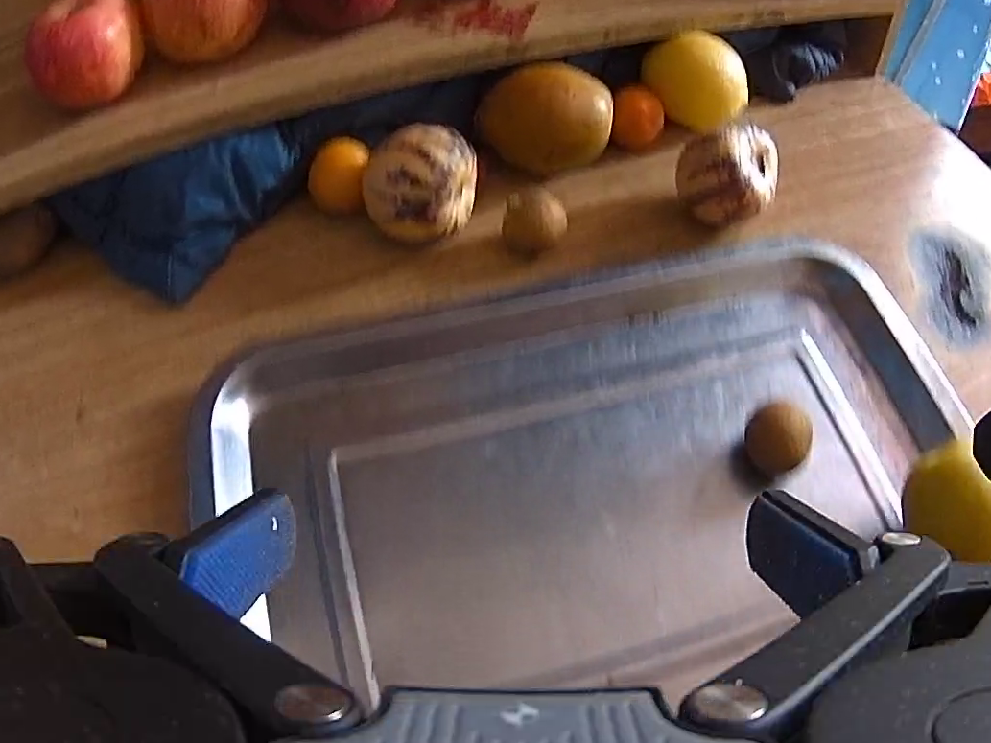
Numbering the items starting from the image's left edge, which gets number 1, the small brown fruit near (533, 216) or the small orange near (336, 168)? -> The small orange
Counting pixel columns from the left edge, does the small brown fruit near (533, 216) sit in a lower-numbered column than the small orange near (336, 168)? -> No
